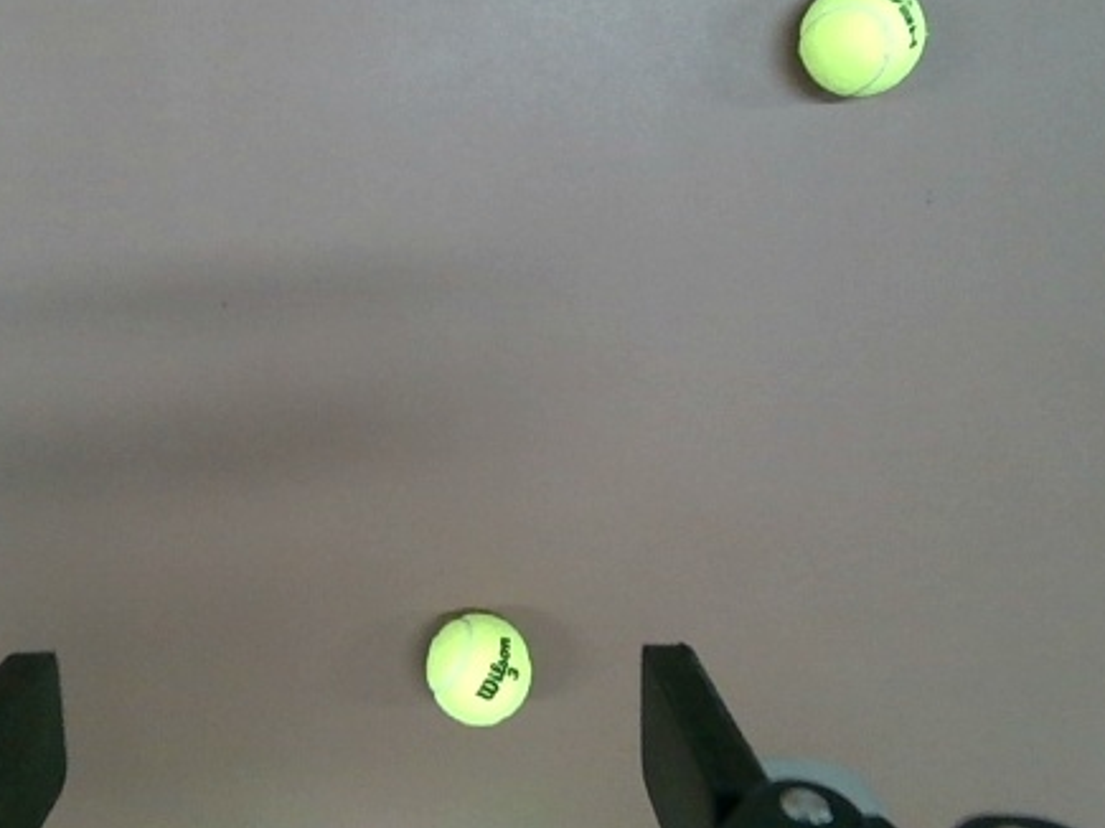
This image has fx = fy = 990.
The tennis ball at (478,669) — how wide is it in reality? Answer: About 6.9 centimeters.
Tell me how far into the scene the tennis ball at (478,669) sits, measured from the camera. Answer: The camera is 62.1 centimeters from the tennis ball at (478,669).
